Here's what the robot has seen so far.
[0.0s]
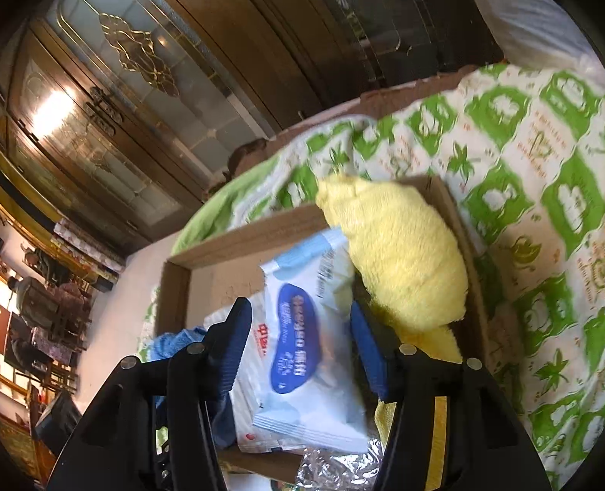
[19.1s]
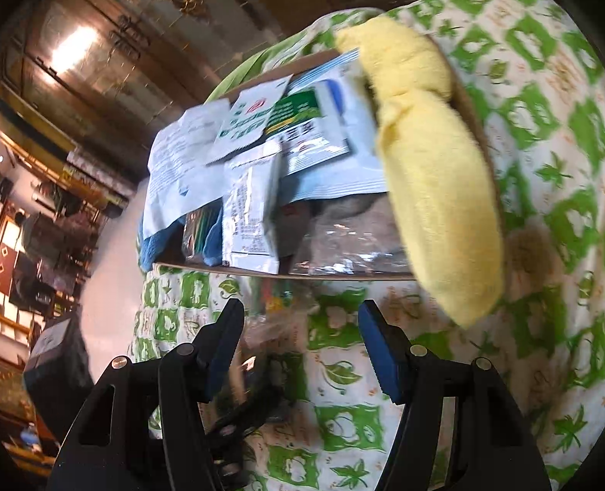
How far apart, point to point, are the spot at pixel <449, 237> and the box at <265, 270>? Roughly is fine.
11 centimeters or so.
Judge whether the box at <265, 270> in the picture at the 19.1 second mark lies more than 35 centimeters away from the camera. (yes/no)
No.
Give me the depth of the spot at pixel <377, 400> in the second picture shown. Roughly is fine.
I'd say 11 centimeters.
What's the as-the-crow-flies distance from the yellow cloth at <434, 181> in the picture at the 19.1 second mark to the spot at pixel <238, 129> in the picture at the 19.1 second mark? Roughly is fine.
My estimate is 16 centimeters.
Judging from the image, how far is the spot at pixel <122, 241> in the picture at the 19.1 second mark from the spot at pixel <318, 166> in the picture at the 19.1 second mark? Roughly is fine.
Roughly 232 centimeters in a straight line.
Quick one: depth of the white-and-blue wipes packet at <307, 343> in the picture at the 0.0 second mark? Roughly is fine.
Roughly 13 centimeters.
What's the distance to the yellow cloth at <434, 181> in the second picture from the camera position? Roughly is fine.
That's 9 centimeters.
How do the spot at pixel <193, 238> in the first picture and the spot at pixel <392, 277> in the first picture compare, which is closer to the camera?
That's the spot at pixel <392, 277> in the first picture.
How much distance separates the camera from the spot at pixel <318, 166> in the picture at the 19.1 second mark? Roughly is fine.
Roughly 13 centimeters from the viewpoint.
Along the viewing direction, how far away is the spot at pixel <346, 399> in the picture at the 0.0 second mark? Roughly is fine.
10 centimeters.
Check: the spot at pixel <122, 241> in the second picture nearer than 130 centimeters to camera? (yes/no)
No.
